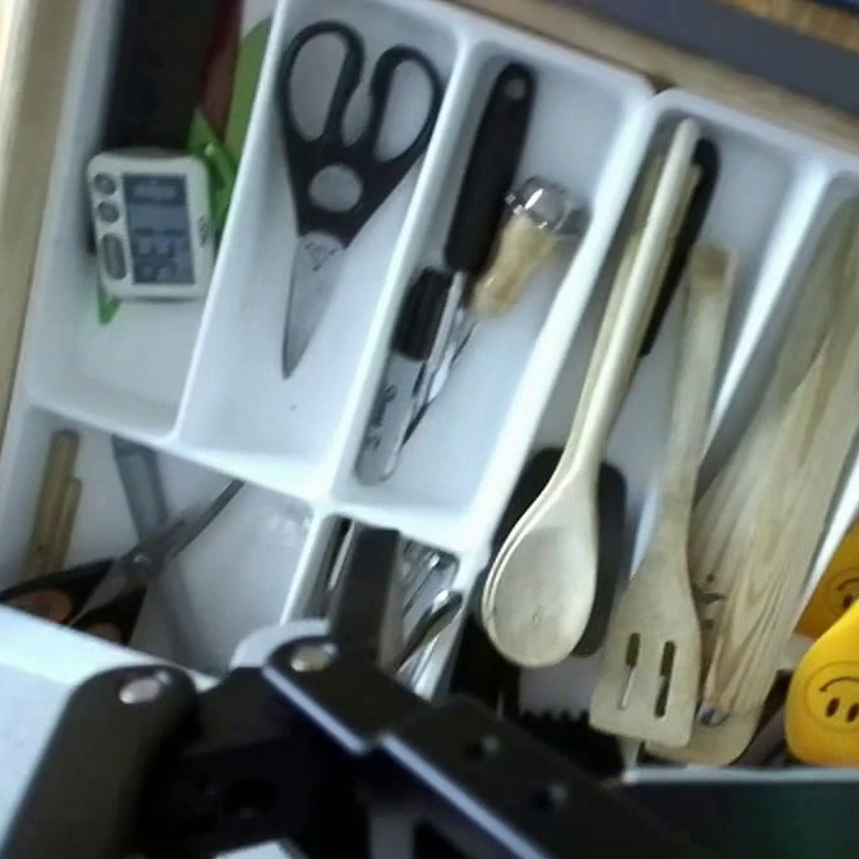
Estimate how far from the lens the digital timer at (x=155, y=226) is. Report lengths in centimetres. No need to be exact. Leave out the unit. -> 52
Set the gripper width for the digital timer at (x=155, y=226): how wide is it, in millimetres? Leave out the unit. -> 64
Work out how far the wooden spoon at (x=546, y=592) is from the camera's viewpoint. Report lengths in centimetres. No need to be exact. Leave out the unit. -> 52
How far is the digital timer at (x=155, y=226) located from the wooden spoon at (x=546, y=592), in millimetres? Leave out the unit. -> 295
